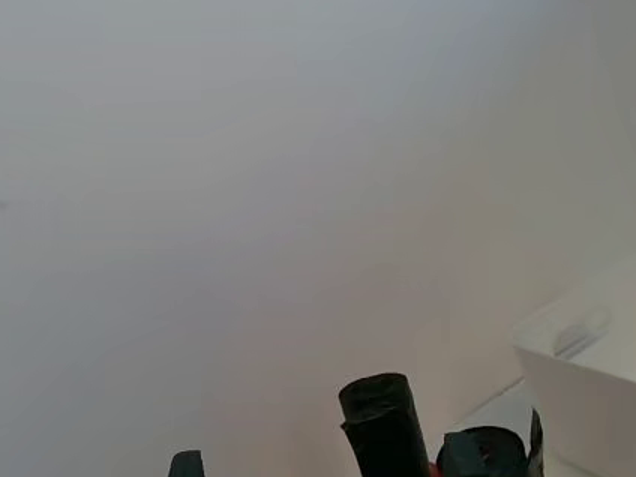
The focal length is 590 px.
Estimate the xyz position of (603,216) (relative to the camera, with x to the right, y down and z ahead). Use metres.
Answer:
(0.327, -0.024, 0.684)

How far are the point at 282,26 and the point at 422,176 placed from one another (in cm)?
18.6

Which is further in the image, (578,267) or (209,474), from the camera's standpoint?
(578,267)

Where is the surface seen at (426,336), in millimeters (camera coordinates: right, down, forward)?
(106, 96, 577)

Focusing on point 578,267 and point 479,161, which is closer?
point 479,161

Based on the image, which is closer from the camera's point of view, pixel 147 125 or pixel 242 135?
pixel 147 125

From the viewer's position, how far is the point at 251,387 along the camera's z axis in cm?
49.3

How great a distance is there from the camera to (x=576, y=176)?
66.0 centimetres

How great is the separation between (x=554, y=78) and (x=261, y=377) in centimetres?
43.3

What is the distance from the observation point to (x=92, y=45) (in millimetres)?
419

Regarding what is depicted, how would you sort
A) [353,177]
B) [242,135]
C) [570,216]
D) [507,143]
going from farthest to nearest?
[570,216] → [507,143] → [353,177] → [242,135]

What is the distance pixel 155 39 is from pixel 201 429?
306 millimetres

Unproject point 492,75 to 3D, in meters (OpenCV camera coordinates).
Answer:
(0.172, -0.160, 0.595)

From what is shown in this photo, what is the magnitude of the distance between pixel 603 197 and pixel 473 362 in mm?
252

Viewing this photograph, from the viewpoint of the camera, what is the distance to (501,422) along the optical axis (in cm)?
58.1

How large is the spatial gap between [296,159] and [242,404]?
210 mm

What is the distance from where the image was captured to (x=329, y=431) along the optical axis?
0.53 meters

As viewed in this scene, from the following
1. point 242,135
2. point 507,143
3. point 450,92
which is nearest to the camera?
point 242,135

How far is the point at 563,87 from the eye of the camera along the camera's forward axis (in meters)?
0.64

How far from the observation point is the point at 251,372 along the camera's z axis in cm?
49.2

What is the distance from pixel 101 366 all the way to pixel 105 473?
84mm

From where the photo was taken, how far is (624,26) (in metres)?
0.68

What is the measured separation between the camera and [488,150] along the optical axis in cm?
59.8
